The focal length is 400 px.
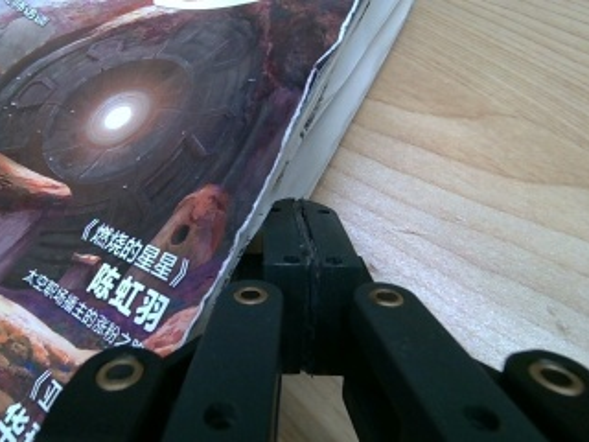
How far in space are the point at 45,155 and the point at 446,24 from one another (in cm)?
14.4

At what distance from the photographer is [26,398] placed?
0.227ft

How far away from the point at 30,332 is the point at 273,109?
0.07 m

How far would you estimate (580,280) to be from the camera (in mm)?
110

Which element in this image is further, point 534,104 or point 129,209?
point 534,104

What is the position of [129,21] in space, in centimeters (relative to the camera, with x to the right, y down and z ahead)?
(-5.1, -6.2, 12.0)

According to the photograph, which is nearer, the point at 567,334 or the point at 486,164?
the point at 567,334

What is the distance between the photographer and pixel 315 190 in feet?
0.41

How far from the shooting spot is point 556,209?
0.391 ft

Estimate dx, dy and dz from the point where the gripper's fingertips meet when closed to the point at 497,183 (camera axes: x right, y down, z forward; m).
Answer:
(0.060, -0.018, 0.010)

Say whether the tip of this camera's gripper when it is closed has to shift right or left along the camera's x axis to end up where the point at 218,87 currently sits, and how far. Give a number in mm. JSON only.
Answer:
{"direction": "left", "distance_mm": 18}

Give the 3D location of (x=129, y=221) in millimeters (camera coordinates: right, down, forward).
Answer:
(-36, 0, 84)

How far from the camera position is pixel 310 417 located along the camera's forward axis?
0.10 m

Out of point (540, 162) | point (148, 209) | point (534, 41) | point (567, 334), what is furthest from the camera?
point (534, 41)

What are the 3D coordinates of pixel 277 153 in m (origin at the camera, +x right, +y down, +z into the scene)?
(-0.004, -0.014, 0.081)

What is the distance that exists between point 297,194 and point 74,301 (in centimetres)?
5.8

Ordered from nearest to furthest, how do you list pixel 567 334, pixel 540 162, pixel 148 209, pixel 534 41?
pixel 148 209, pixel 567 334, pixel 540 162, pixel 534 41

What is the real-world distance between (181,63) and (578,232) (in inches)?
4.58

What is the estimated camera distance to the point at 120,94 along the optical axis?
10.1 cm

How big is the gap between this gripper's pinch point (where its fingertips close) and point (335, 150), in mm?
35

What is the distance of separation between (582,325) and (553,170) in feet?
0.15

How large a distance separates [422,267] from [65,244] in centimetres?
9.0

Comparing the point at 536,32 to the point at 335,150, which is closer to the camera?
the point at 335,150

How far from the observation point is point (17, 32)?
123 millimetres

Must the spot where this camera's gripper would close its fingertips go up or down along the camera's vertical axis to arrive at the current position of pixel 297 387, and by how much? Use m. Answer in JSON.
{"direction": "down", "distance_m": 0.034}

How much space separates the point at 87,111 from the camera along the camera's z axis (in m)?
0.10

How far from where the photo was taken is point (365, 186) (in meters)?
0.12
